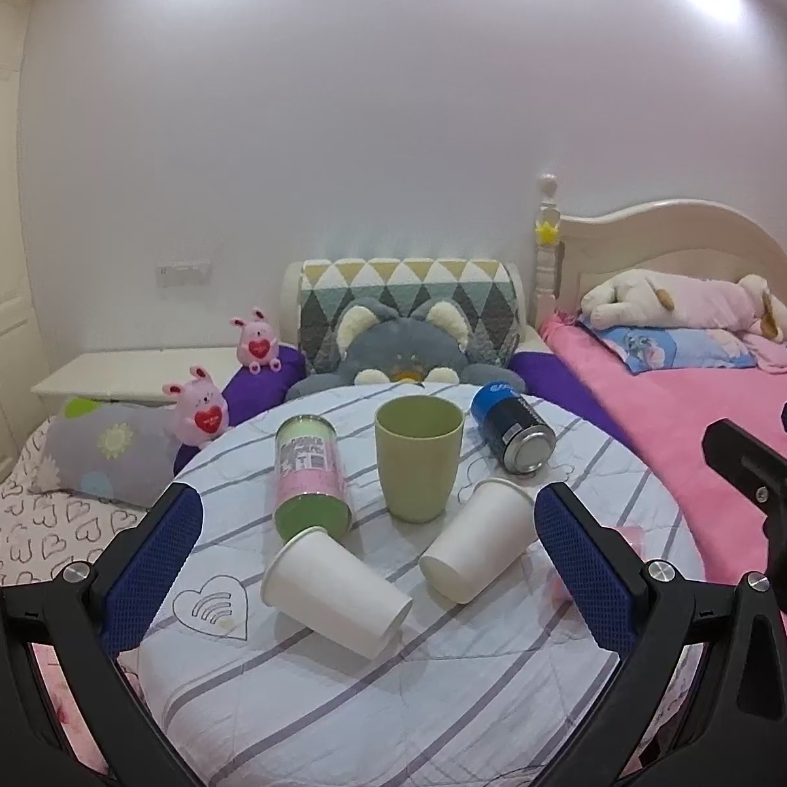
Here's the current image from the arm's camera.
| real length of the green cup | 12.0 centimetres |
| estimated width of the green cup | 7.2 centimetres |
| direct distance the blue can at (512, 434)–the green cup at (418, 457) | 13.5 centimetres |
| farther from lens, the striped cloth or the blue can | the blue can |
